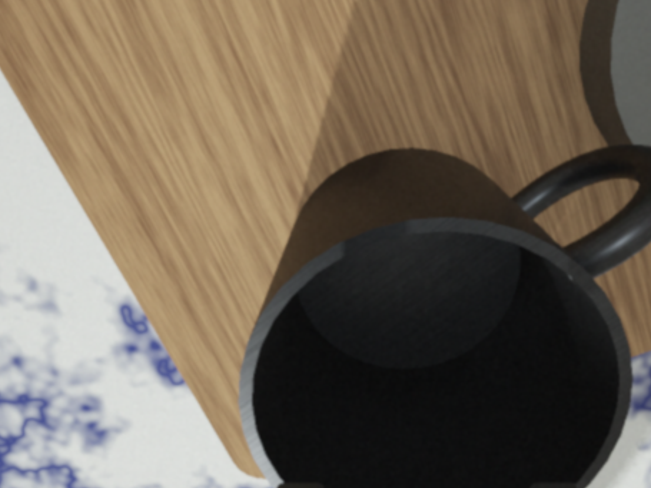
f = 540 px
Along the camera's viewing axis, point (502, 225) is 107mm out.
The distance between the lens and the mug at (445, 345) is 207mm.
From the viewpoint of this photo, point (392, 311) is 204mm away.
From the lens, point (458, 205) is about 117mm away.
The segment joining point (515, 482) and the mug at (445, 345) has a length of 69mm.
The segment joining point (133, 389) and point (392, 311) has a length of 112mm.
